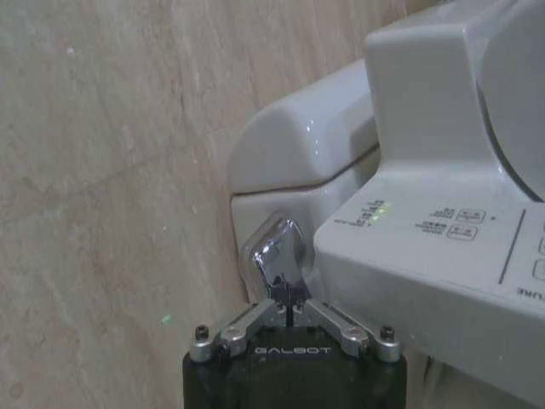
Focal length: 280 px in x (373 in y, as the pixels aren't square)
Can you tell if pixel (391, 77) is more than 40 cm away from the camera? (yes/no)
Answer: No.
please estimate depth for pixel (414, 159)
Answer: Roughly 24.5 cm.
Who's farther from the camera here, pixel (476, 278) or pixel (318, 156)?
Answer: Pixel (318, 156).
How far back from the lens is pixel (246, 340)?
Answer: Roughly 13.3 cm.
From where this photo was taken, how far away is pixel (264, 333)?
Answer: Roughly 14.5 cm.
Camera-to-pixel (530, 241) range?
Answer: Roughly 14.5 cm.
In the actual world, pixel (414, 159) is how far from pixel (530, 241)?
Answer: Roughly 11.1 cm.
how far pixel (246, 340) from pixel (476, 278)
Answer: Roughly 11.3 cm.
